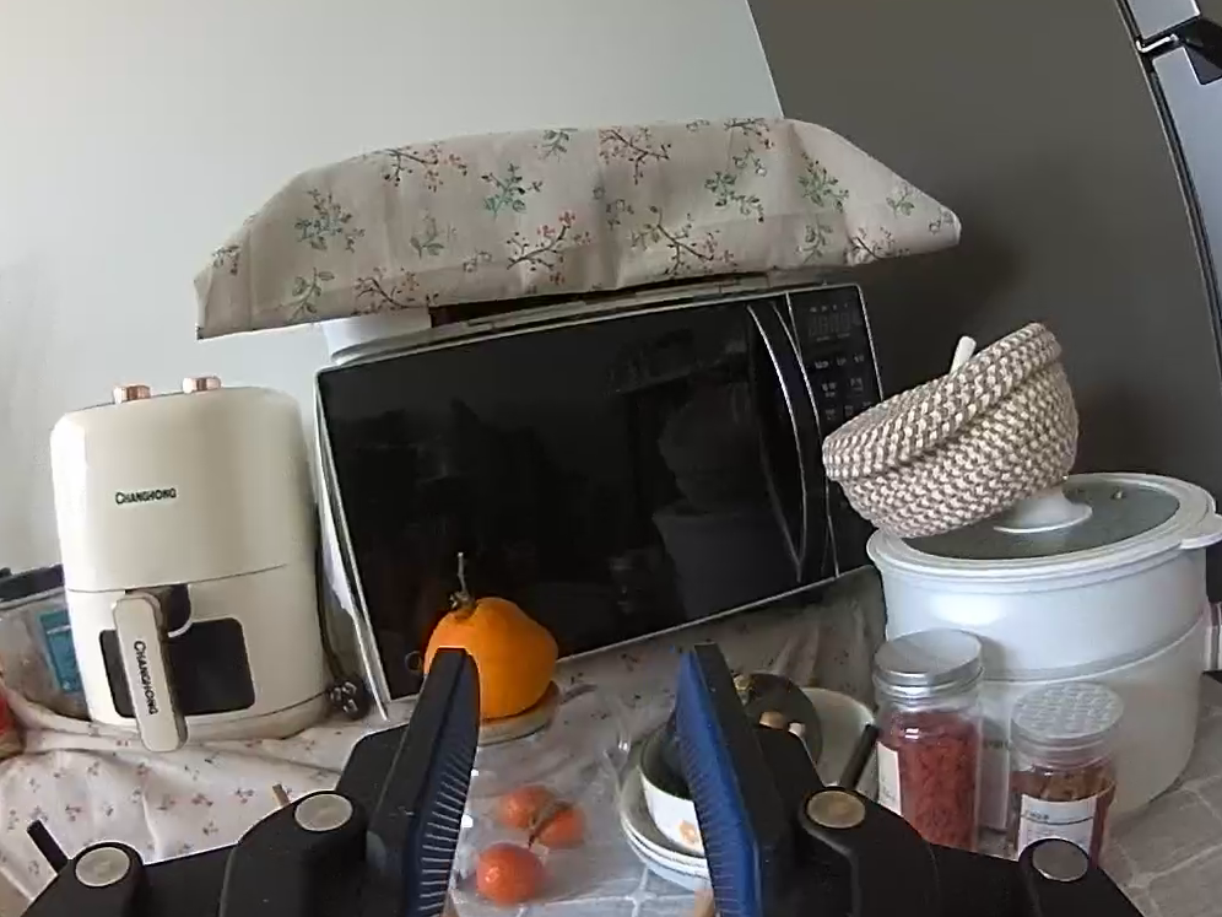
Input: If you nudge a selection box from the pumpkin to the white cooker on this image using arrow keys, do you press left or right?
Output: right
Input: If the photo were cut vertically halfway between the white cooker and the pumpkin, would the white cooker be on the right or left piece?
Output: right
